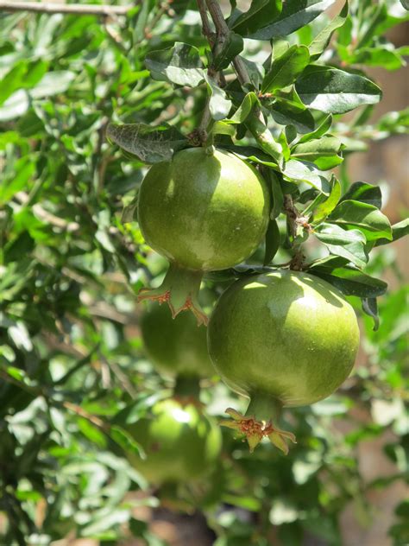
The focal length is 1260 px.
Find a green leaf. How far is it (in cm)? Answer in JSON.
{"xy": [336, 90], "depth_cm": 65.1}
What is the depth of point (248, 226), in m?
0.611
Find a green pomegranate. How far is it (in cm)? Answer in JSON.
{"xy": [280, 346], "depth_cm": 60.6}
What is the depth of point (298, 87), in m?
0.654
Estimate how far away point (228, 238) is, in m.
0.609
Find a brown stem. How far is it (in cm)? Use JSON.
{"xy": [291, 214], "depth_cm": 63.8}
